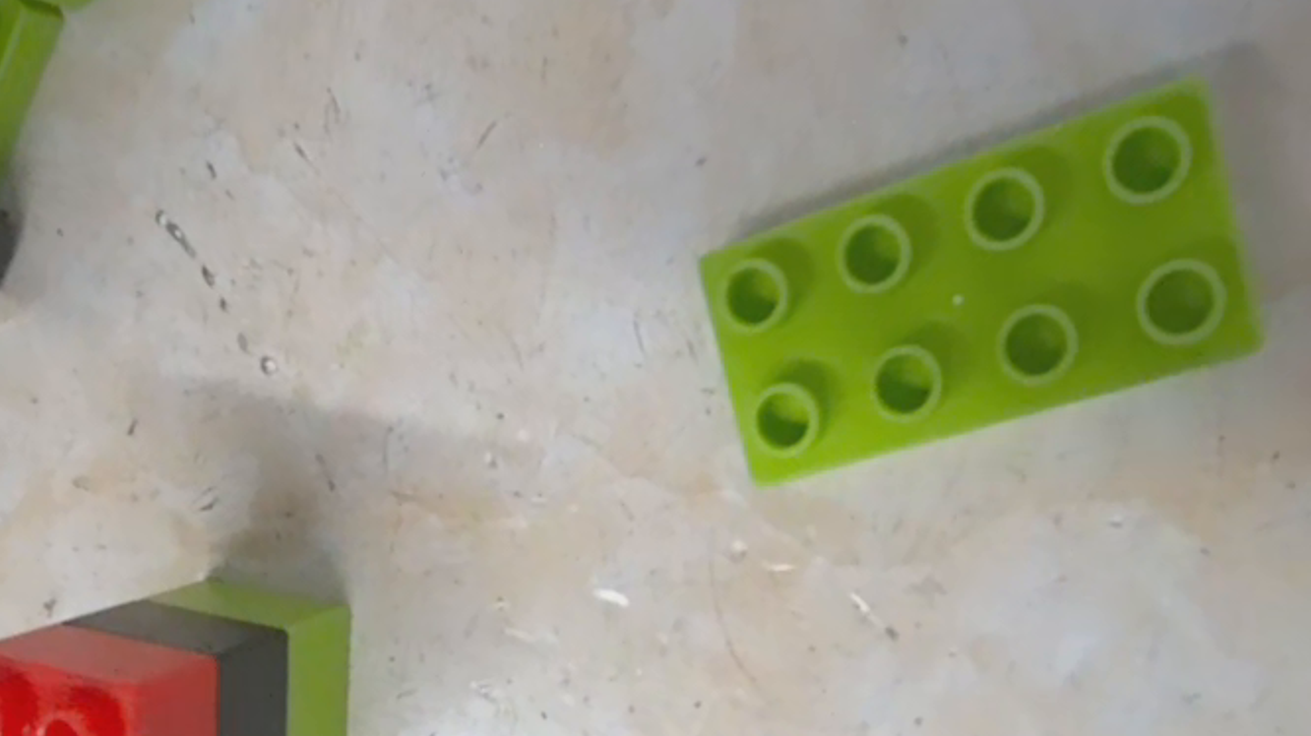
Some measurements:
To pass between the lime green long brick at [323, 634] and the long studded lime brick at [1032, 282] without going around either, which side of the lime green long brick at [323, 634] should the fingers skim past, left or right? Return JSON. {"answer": "right"}
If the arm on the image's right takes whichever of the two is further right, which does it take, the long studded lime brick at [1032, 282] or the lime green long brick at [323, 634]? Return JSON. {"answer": "the long studded lime brick"}
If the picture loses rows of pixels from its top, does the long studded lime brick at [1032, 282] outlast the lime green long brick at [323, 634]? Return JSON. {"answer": "no"}
